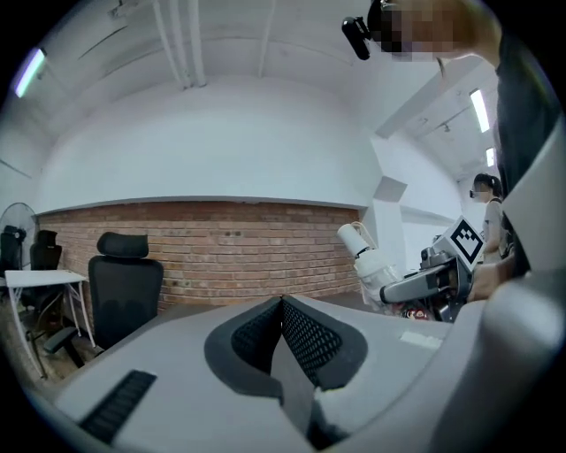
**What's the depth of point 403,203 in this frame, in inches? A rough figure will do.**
47

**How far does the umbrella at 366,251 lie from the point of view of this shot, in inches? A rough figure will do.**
8

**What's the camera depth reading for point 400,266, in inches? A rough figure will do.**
39

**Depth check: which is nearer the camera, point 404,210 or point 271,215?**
point 271,215

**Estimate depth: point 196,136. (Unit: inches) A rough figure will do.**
34

